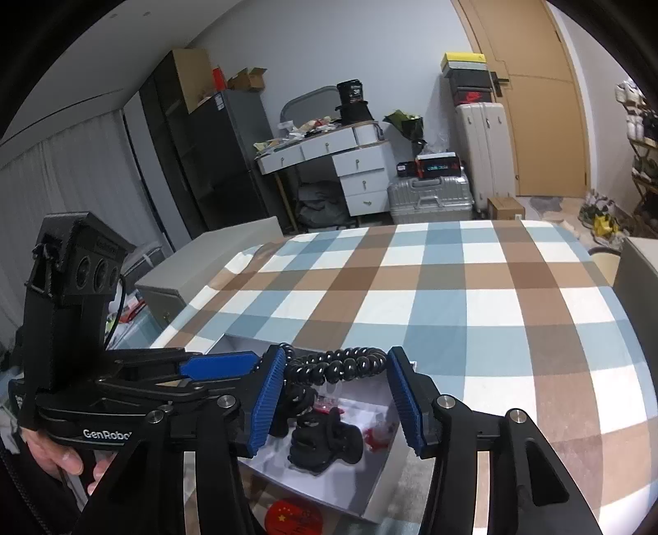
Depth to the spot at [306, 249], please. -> 20.6 inches
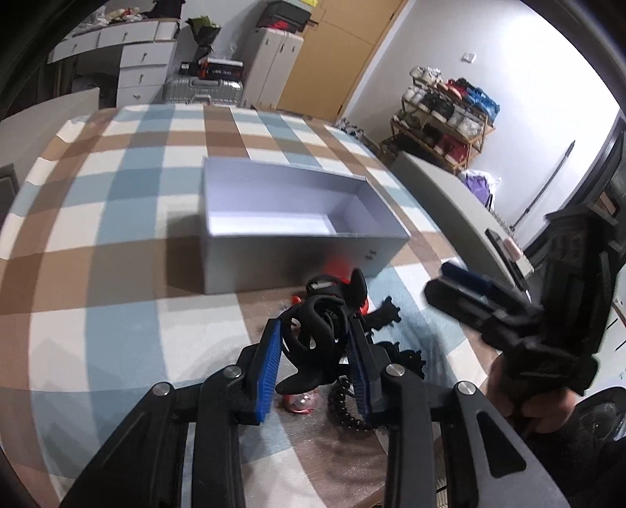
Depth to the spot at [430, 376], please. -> 8.0 inches
